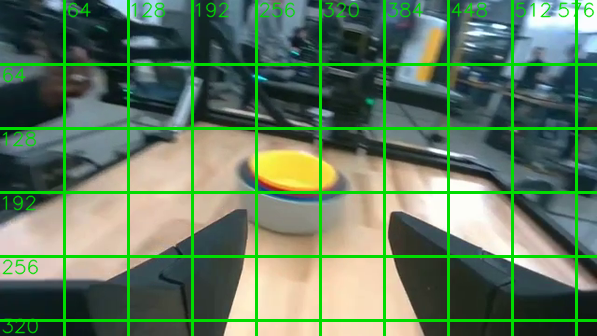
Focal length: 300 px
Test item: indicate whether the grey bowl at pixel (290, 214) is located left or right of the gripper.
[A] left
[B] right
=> A
